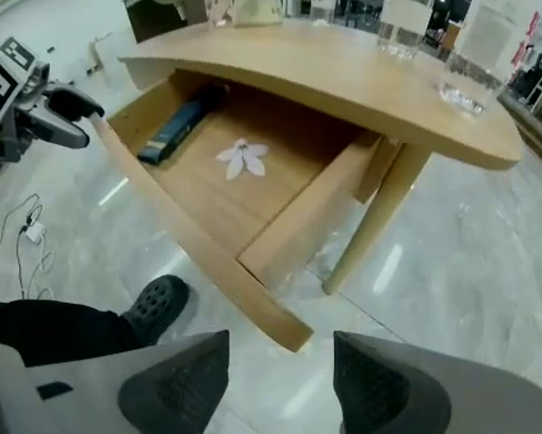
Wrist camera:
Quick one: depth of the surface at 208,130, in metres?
0.277

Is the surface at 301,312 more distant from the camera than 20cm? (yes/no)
yes

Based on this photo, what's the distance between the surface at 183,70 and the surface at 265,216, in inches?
12.0

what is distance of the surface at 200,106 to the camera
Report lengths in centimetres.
28.7

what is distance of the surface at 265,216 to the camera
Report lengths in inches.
7.9

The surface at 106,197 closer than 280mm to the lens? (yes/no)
no

